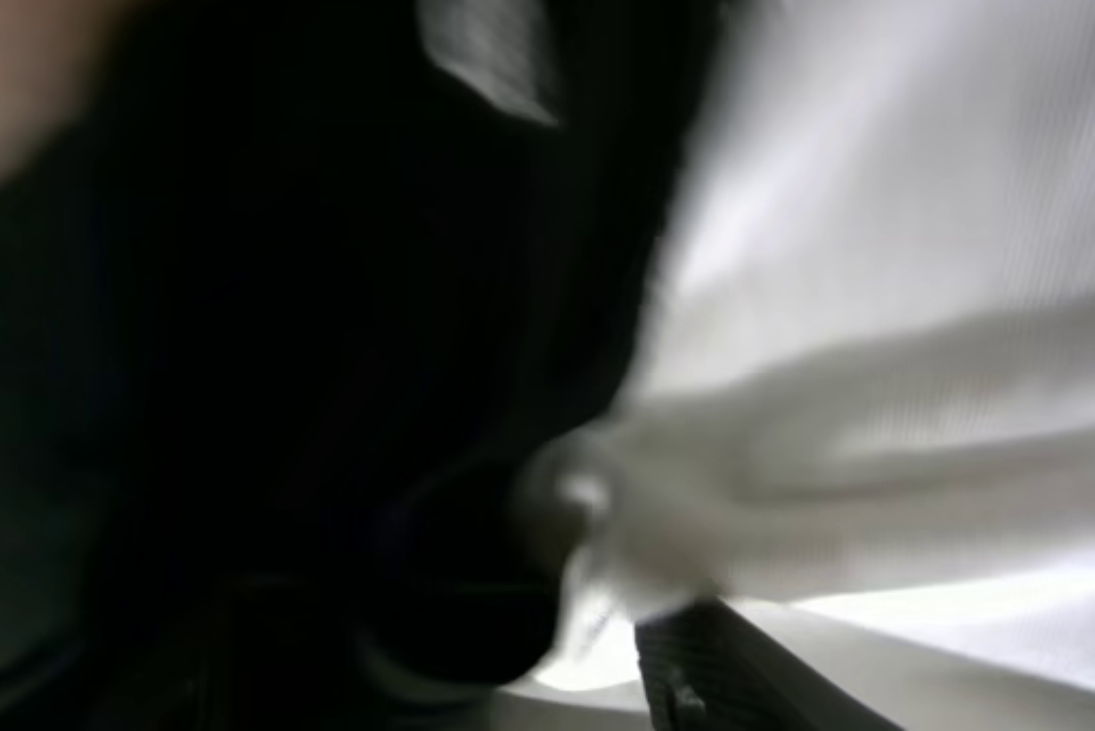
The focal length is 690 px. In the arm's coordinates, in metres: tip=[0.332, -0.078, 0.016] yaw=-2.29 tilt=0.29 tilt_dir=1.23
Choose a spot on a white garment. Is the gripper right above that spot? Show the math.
White garment: pixel (865, 440)
Going straight down, the gripper lands at: (482, 500)
Gap right in the picture ≈ 0.052 m
Gap up in the picture ≈ 0.021 m
Picture right, in the arm's axes = (cos(yaw), sin(yaw)) = (cos(-2.29), sin(-2.29)) = (-0.659, -0.752)
Picture up, in the arm's axes = (-sin(yaw), cos(yaw)) = (0.752, -0.659)
Move = gap right × picture right + gap up × picture up = 0.052 × (-0.659, -0.752) + 0.021 × (0.752, -0.659) = (-0.018, -0.053) m
Target = tip + move = (0.332, -0.078) + (-0.018, -0.053) = (0.314, -0.131) m
Length of the move = √((-0.018)² + (-0.053)²) = 0.056 m
Lined up (within 0.02 m)? 0.056 ≥ 0.02, so no
